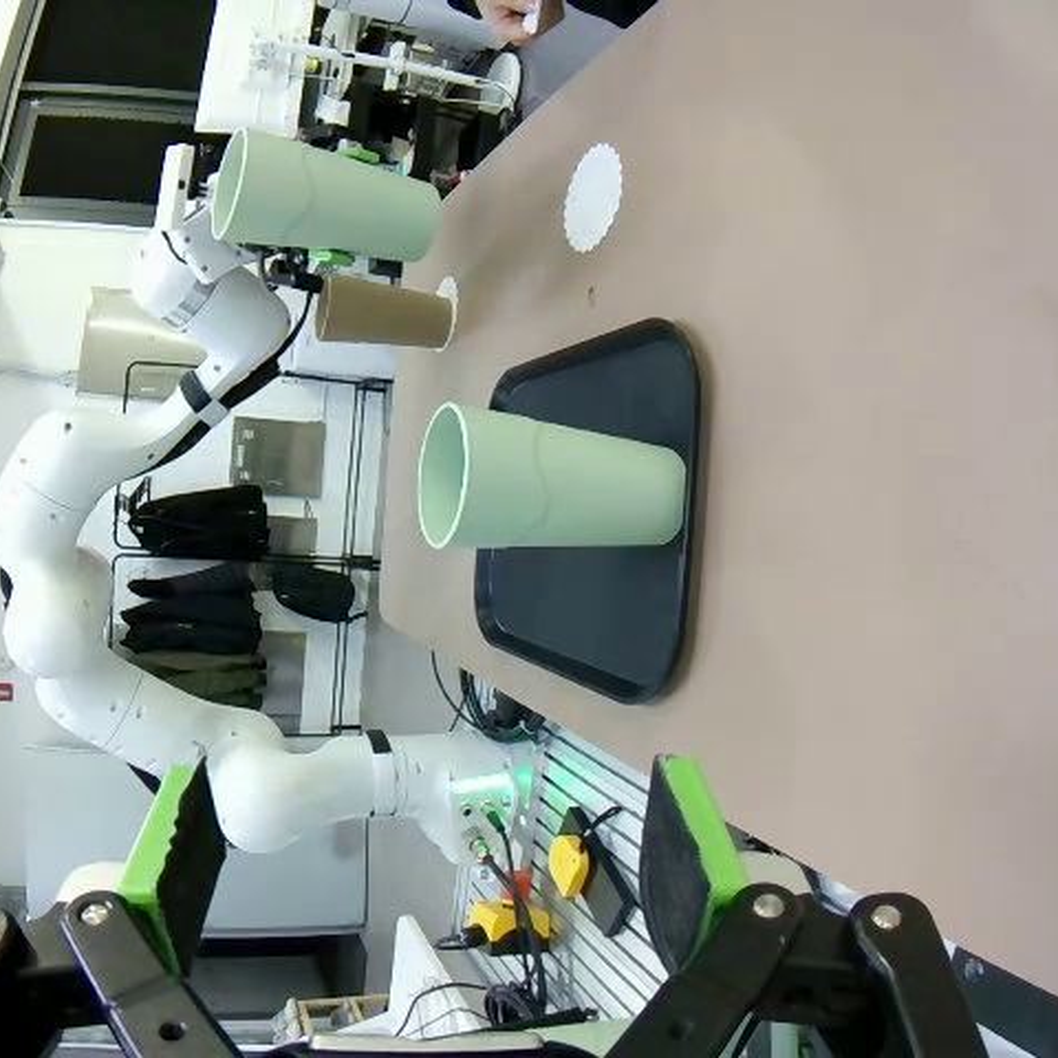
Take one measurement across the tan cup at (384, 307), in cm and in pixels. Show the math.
Real size: about 6.9 cm
Edge pixels: (382, 342), (386, 285)
Apparent size = sqrt((386 - 382)^2 + (342 - 285)^2) = 57 px
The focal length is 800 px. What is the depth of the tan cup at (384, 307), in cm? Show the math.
Depth = focal length * real size / apparent size = 800 * 6.9 / 57 = 96.8 cm
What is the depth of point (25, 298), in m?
3.834
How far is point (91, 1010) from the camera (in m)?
0.099
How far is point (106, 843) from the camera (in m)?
3.868
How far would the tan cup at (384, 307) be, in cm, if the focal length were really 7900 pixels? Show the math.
Depth = focal length * real size / apparent size = 7900 * 6.9 / 57 = 956.3 cm
